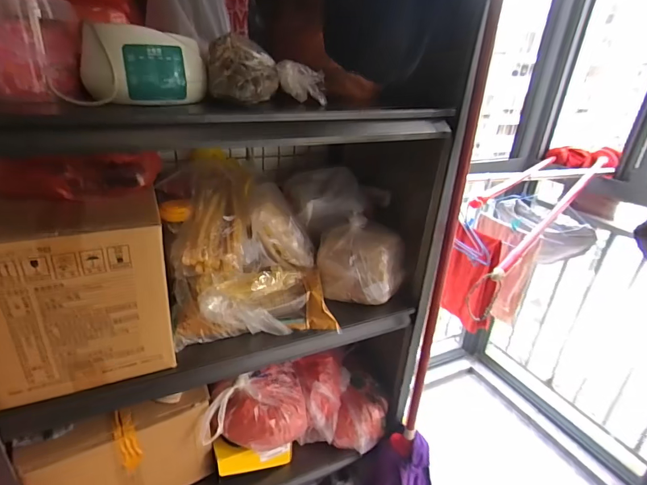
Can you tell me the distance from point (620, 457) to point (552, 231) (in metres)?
0.915

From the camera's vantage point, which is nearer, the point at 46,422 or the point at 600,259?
the point at 46,422

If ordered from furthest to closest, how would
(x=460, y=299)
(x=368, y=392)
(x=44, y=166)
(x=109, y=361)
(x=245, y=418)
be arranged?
(x=460, y=299) > (x=368, y=392) > (x=245, y=418) > (x=109, y=361) > (x=44, y=166)

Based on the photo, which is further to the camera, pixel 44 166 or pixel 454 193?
pixel 454 193

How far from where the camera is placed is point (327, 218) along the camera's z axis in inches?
38.35

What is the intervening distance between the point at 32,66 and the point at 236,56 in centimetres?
29.2

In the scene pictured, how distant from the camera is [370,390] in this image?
1102mm

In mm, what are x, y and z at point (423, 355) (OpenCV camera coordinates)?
(231, 263, 921)

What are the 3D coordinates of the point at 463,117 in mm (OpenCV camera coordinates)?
(250, -226, 712)

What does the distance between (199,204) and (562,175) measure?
3.830ft

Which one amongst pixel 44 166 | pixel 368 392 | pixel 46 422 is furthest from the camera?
pixel 368 392

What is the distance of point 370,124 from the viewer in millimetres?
657

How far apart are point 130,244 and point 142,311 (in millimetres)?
122

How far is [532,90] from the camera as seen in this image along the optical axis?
4.833ft

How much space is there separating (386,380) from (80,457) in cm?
80.7

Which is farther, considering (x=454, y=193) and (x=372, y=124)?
(x=454, y=193)

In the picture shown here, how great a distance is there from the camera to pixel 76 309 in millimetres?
562

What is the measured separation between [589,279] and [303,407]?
47.95 inches

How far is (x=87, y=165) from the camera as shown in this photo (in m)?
0.572

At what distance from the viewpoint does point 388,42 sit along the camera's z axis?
19.79 inches

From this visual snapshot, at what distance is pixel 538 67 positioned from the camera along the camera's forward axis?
144.2 centimetres

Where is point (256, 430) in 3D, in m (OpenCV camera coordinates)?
(-0.155, 0.431, 0.881)

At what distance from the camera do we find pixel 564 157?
1441mm
